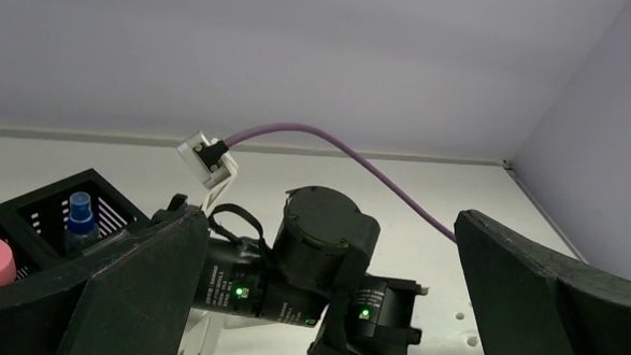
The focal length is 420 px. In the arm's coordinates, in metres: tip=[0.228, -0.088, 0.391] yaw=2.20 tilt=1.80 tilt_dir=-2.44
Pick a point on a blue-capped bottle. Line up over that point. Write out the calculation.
Blue-capped bottle: pixel (82, 232)
Going straight down, the gripper lands: below the image
Offset right in the image: about -0.181 m
Offset up in the image: about 0.181 m
Image right, in the arm's axes = (cos(yaw), sin(yaw)) = (cos(2.20), sin(2.20)) = (-0.589, 0.808)
Image up, in the arm's axes = (-sin(yaw), cos(yaw)) = (-0.808, -0.589)
Move = offset right * image right + offset up * image up = -0.181 * (-0.589, 0.808) + 0.181 * (-0.808, -0.589) = (-0.040, -0.253) m
Target = tip + move = (0.228, -0.088) + (-0.040, -0.253) = (0.188, -0.341) m
Length of the move = sqrt((-0.040)^2 + (-0.253)^2) = 0.256 m
Lined up already (within 0.02 m)? 0.256 >= 0.02, so no
